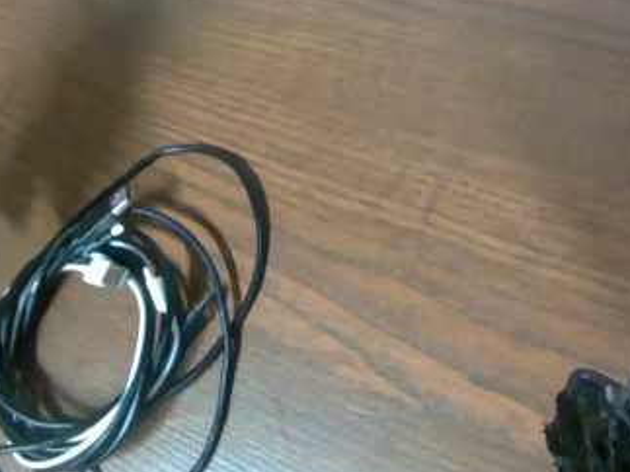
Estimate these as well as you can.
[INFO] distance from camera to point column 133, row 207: 362 millimetres
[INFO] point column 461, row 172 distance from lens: 329 millimetres
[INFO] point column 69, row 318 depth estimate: 358 millimetres
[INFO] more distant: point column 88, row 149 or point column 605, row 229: point column 88, row 149
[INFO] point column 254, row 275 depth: 337 millimetres
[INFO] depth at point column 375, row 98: 350 millimetres
